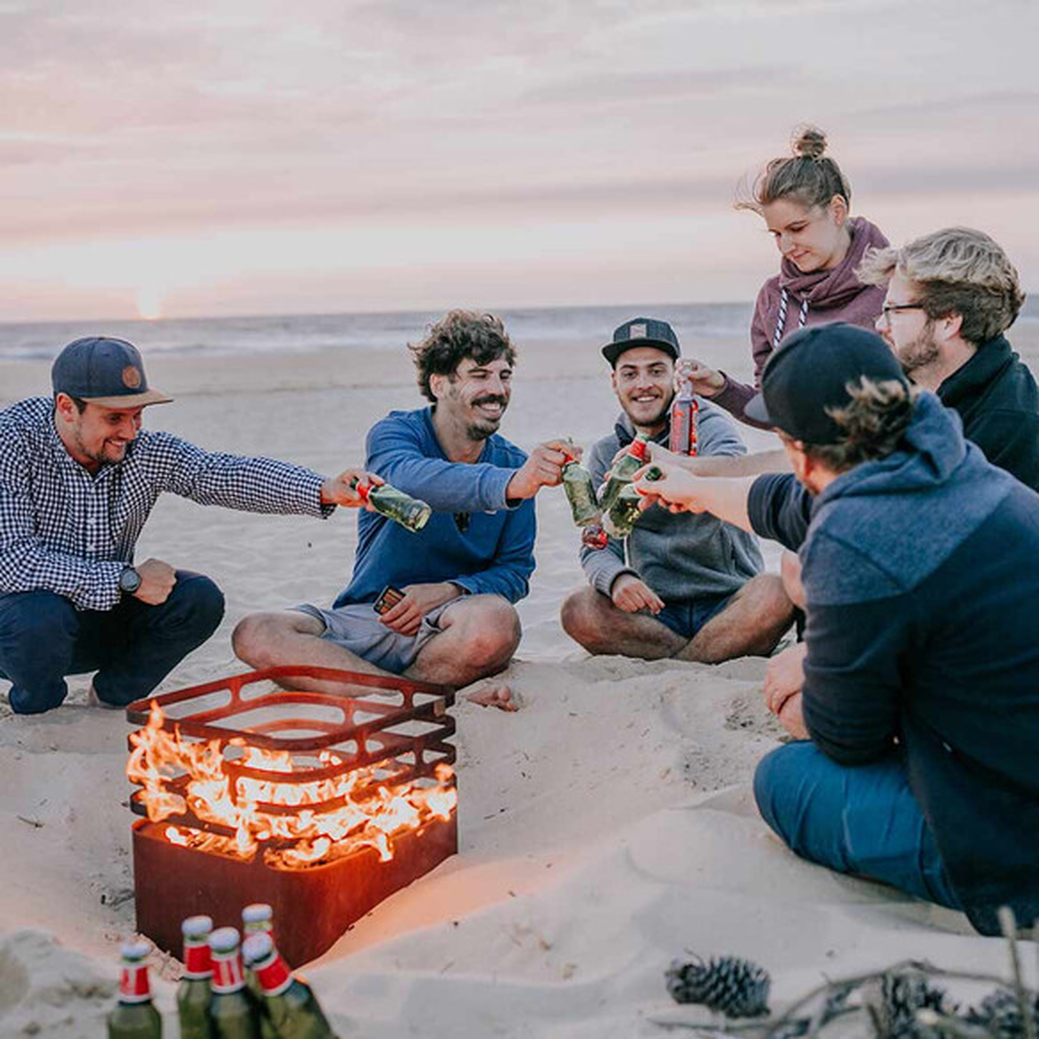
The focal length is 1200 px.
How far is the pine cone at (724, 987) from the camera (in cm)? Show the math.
Edges: (666, 986), (770, 986)
True span ≈ 20.6 cm
Span in the image = 770 - 666 = 104 px
Depth = focal length · true span / span in the image = 1200 · 20.6 / 104 = 237.7 cm
